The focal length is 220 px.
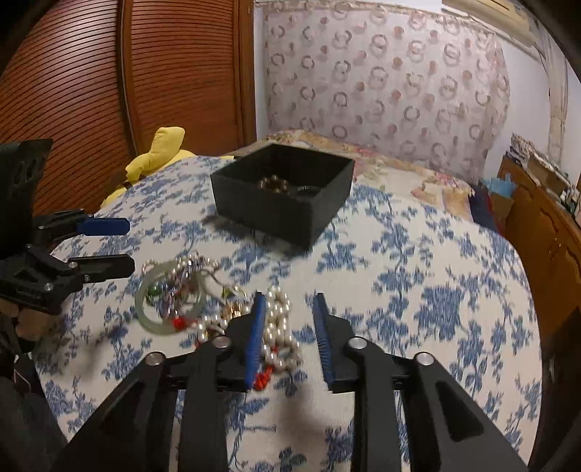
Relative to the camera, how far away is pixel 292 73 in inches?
65.61

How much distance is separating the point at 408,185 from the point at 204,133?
107.6 centimetres

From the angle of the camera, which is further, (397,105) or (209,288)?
(397,105)

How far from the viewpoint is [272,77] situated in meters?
1.760

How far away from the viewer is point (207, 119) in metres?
0.993

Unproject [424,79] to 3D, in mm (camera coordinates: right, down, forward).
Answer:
(1112, -1358, 1202)

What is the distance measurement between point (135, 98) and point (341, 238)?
0.938m

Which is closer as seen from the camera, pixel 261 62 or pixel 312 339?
pixel 312 339

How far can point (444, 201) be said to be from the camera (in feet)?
2.808

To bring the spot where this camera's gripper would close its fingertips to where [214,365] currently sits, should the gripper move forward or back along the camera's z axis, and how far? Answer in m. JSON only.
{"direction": "back", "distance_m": 0.066}

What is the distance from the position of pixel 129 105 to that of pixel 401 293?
3.309ft

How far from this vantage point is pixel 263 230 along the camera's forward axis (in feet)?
0.788

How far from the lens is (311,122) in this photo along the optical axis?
1.928 meters

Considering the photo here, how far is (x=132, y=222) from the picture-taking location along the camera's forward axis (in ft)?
0.878

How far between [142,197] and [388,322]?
0.400m

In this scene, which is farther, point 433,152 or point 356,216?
point 433,152

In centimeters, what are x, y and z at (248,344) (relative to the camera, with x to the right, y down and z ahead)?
(-1.6, 3.8, 7.9)

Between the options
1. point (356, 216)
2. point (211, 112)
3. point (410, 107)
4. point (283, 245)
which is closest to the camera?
point (283, 245)

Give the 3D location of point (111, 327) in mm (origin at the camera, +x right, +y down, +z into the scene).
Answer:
(-165, 77, 148)

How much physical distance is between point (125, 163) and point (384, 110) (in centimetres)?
191.7

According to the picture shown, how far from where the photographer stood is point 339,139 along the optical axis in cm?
192.4

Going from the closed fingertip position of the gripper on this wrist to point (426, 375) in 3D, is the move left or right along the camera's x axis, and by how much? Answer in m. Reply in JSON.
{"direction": "right", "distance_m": 0.044}

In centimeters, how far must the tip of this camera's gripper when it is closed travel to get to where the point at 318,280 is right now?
7.0

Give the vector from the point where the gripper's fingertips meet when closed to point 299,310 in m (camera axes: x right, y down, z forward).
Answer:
(0.007, 0.016, 0.043)

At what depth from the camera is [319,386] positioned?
0.126 metres

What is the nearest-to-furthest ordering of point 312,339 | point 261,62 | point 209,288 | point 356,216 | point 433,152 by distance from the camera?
point 312,339, point 209,288, point 356,216, point 433,152, point 261,62

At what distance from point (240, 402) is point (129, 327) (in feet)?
0.390
